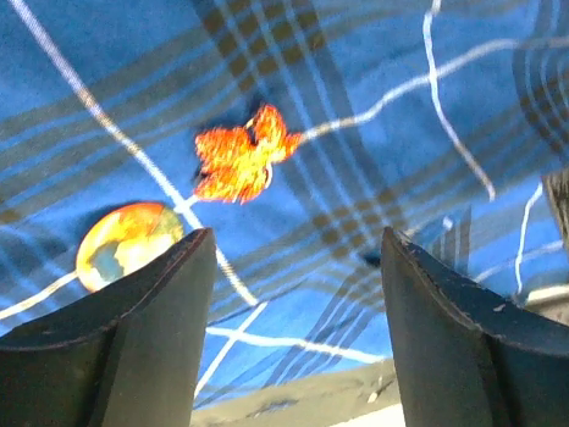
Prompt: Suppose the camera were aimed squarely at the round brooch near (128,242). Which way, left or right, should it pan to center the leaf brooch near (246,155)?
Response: right

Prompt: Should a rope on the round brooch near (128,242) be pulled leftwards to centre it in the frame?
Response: no

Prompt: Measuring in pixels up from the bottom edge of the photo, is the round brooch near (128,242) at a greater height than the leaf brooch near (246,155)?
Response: no

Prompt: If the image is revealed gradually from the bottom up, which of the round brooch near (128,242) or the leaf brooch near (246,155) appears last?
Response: the leaf brooch

